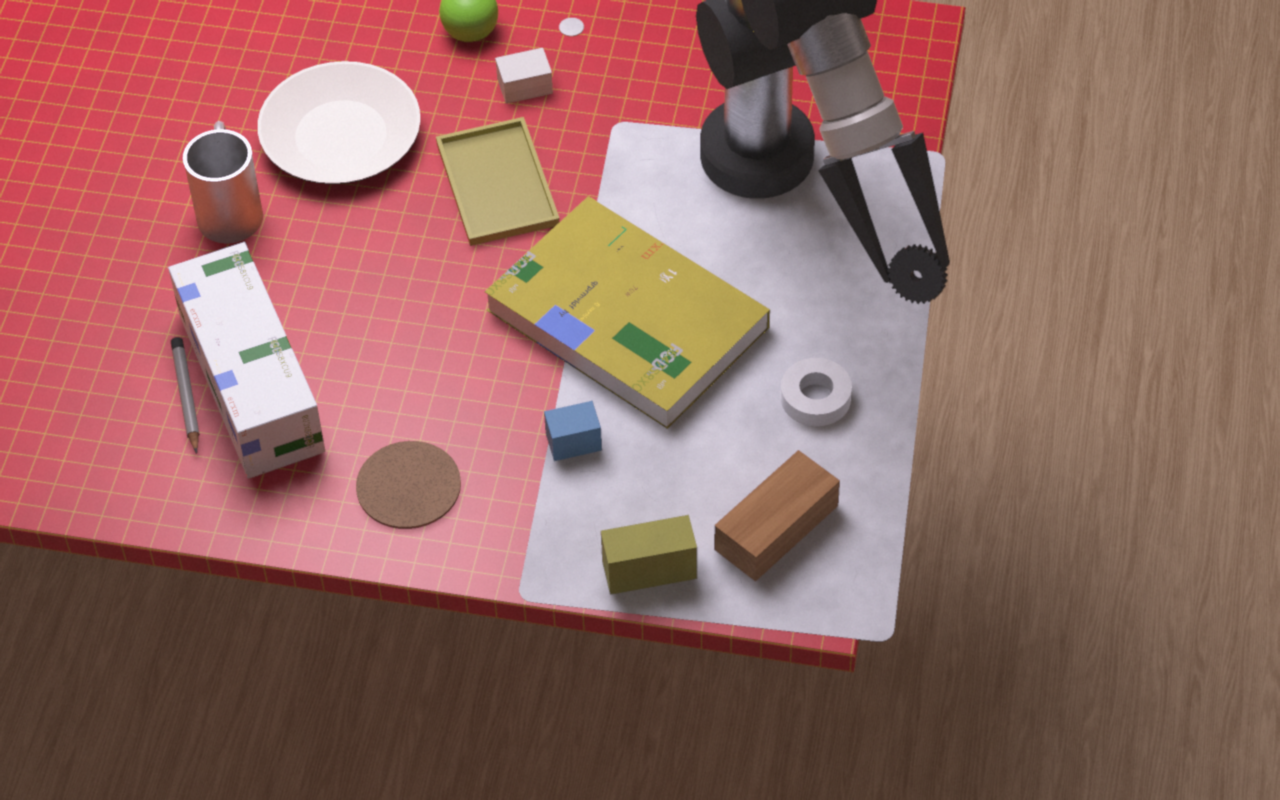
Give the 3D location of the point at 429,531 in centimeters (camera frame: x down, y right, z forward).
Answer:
(11.9, -19.1, 263.7)

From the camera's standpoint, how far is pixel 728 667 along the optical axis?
11.220ft

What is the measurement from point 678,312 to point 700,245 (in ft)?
0.367

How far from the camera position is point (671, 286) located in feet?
9.067

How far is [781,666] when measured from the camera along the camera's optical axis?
341.9cm

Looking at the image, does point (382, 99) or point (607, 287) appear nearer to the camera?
point (607, 287)

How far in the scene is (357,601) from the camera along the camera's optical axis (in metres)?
3.485

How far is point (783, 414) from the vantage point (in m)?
2.707

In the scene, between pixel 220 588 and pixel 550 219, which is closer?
pixel 550 219

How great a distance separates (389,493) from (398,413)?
0.094m

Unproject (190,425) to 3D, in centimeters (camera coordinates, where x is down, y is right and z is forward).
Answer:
(2.4, -41.7, 269.8)

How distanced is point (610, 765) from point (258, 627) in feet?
1.518

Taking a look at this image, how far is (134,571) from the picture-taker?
11.536ft

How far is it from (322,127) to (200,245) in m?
0.186

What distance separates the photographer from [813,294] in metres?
2.792

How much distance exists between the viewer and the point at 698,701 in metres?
3.393
